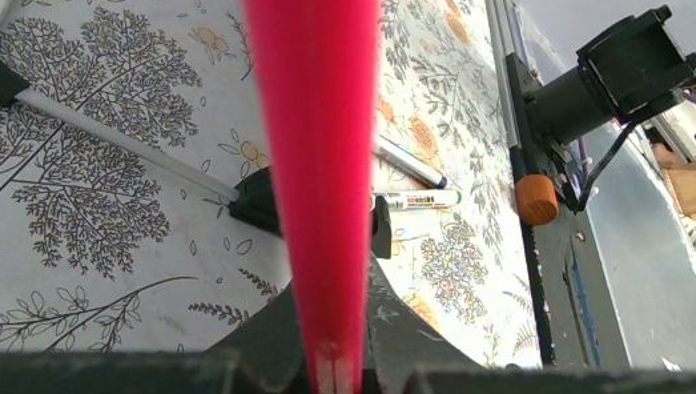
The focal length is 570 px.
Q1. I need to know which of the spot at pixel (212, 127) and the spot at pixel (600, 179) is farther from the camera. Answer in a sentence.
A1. The farther one is the spot at pixel (600, 179).

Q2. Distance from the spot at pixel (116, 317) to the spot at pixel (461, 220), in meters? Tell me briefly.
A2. ~0.245 m

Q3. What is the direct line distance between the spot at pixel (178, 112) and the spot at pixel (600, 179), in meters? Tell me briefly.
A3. 0.596 m or so.

